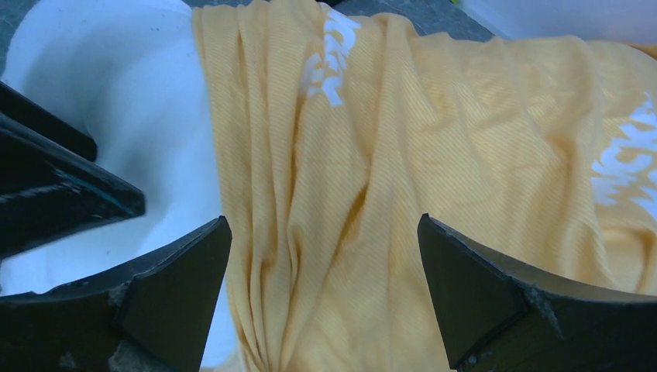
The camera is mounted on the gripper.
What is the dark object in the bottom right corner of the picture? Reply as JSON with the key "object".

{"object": "gripper finger"}

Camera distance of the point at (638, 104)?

Around 0.269 m.

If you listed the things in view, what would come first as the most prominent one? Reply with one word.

Cloth

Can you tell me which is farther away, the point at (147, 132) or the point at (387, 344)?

The point at (147, 132).

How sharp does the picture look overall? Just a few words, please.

Somewhat soft and blurry

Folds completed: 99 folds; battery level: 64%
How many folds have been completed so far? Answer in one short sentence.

99 folds have been completed so far.

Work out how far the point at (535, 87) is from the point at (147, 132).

Looks like 0.294 m.

